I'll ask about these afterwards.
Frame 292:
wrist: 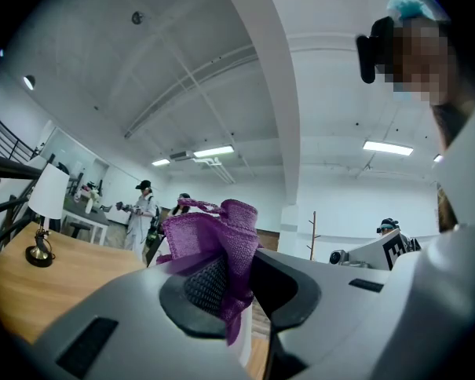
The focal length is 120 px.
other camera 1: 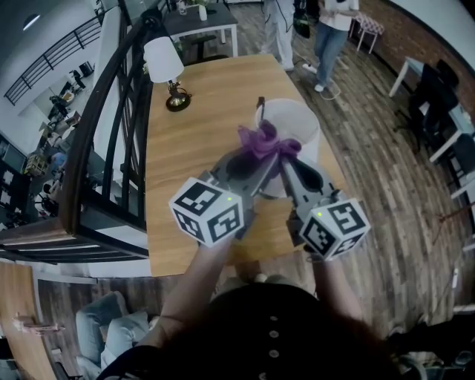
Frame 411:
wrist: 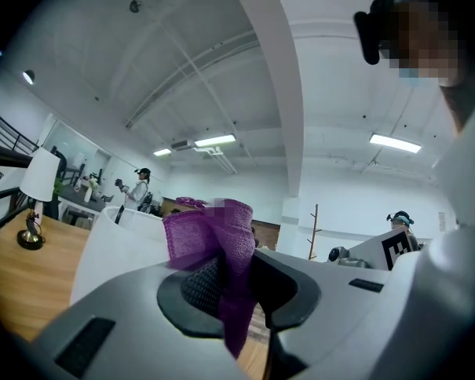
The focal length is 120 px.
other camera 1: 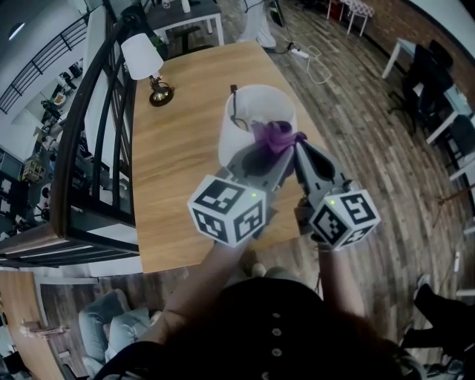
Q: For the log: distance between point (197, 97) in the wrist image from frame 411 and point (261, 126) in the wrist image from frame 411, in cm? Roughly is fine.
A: about 163 cm
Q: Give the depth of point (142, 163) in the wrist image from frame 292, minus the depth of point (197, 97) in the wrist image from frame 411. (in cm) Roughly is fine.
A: 228 cm
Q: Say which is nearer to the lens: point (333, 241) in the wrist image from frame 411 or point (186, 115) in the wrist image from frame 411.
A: point (333, 241) in the wrist image from frame 411
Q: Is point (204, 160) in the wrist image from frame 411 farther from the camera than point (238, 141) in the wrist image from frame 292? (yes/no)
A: yes
